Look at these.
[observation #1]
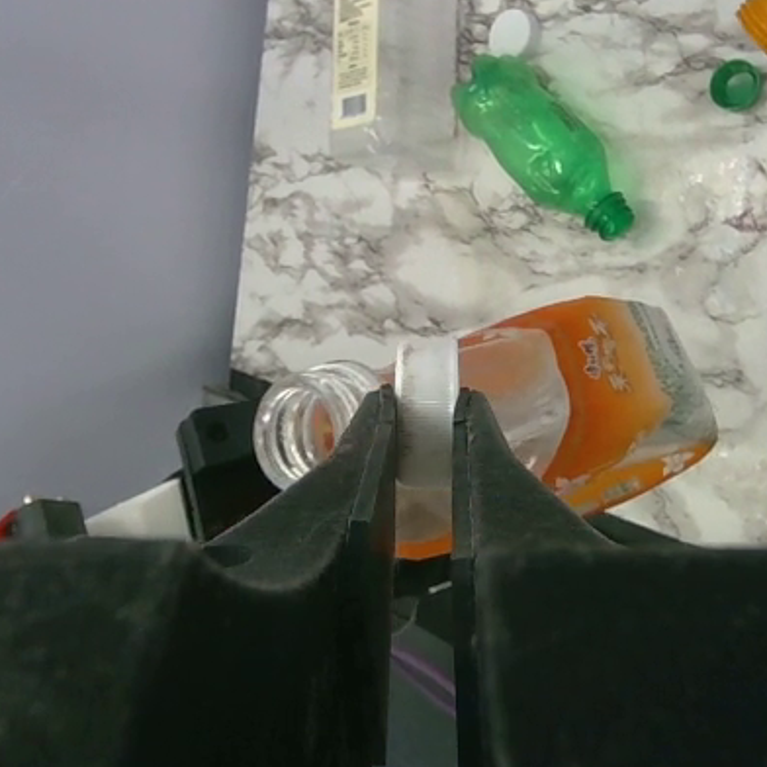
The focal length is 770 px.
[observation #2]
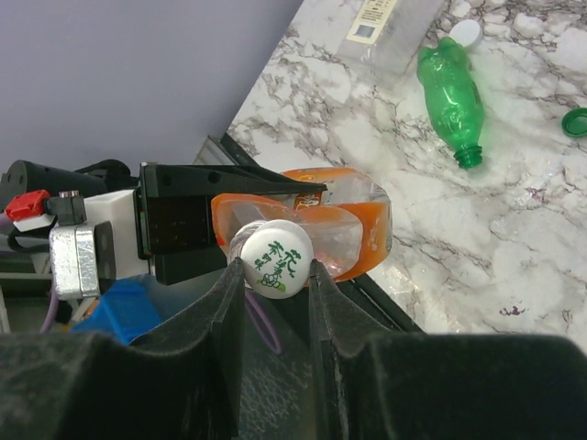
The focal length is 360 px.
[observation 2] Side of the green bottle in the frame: right.
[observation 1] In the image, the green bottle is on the right.
